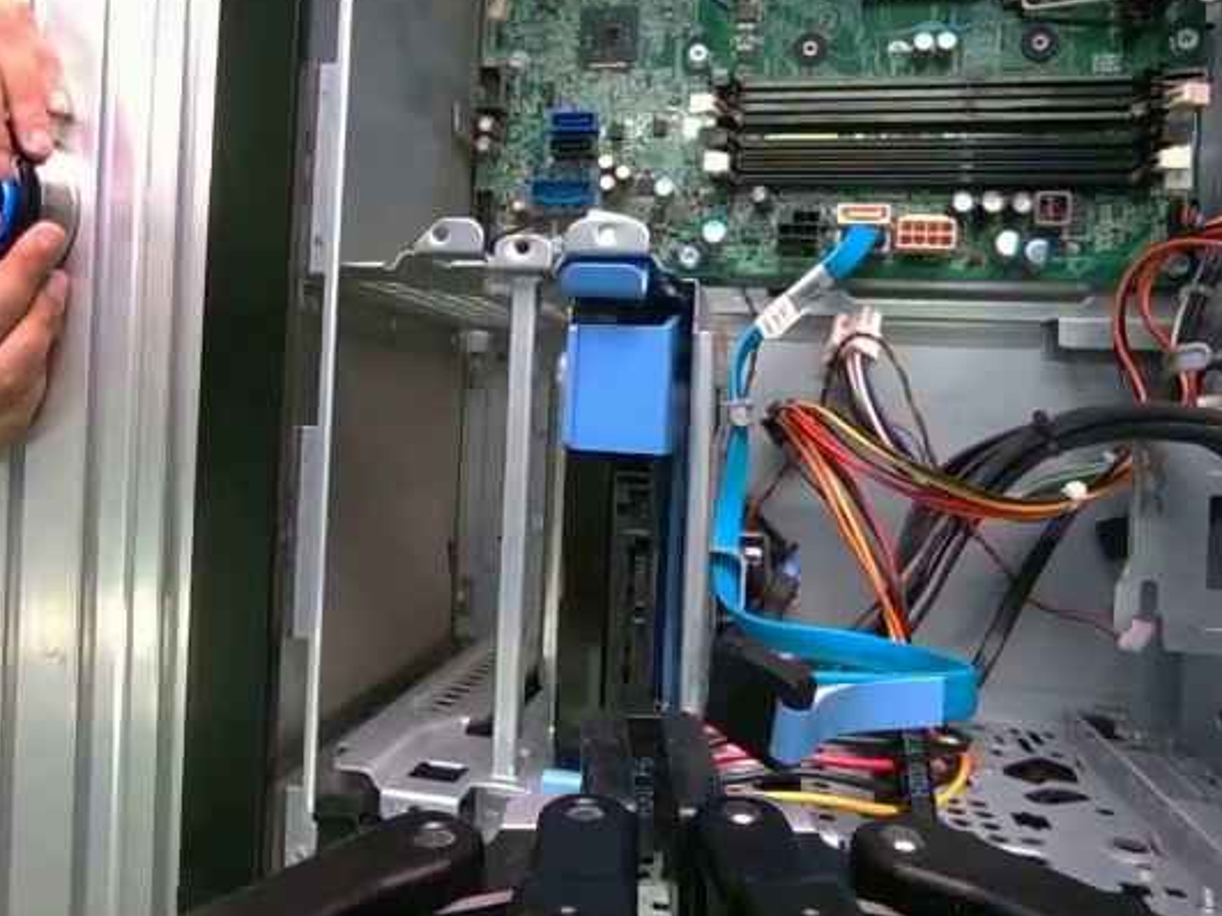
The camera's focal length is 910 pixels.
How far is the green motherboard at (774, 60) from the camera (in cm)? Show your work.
Real size ≈ 24.6 cm
Edge pixels: (484, 60), (1204, 60)
Size in the image = 1204 - 484 = 720 px
Depth = focal length × real size / size in the image = 910 × 24.6 / 720 = 31.1 cm
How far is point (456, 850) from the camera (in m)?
0.105
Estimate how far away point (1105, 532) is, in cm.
31.1
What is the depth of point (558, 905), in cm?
9.0
